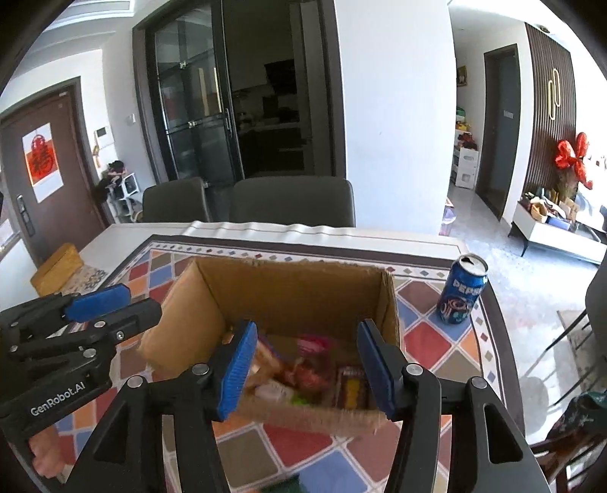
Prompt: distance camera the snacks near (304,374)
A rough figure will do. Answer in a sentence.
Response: I'd estimate 27 centimetres.

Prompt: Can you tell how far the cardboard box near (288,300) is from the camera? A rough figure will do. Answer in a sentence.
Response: That's 28 centimetres.

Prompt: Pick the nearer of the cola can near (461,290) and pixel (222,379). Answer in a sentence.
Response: Pixel (222,379) is in front.

